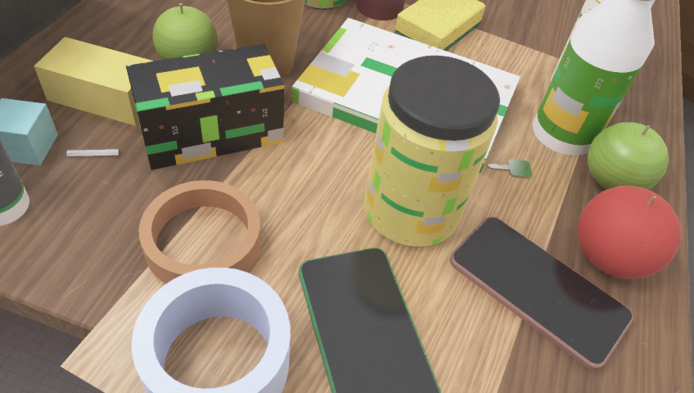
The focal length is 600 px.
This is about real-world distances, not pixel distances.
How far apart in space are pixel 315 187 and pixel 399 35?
23.5 cm

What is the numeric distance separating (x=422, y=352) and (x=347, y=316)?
6.3cm

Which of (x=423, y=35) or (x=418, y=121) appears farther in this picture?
(x=423, y=35)

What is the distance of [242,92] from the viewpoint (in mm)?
515

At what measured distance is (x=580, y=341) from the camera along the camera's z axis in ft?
1.52

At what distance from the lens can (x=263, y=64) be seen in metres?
0.54

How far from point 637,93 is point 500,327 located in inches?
14.59

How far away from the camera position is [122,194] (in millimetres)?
525

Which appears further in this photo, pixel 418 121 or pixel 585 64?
pixel 585 64

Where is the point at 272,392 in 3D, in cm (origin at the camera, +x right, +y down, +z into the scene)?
(-5.0, 13.1, 40.1)

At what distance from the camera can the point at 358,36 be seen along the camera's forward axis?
2.202 feet

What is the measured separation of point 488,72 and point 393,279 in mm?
287

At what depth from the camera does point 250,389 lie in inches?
14.80

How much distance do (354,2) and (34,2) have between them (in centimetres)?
36.0

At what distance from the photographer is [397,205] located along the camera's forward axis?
0.48 m

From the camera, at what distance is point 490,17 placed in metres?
0.76

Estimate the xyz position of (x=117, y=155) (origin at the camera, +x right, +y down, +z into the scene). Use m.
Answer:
(-0.211, -0.038, 0.549)

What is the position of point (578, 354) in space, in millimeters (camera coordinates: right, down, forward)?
(177, 121, 458)

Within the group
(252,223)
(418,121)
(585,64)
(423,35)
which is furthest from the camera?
(423,35)

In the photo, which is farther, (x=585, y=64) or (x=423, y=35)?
(x=423, y=35)

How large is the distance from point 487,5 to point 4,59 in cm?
56.9

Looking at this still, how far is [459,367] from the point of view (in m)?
0.45

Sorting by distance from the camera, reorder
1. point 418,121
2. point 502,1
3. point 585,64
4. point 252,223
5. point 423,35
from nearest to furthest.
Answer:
point 418,121, point 252,223, point 585,64, point 423,35, point 502,1
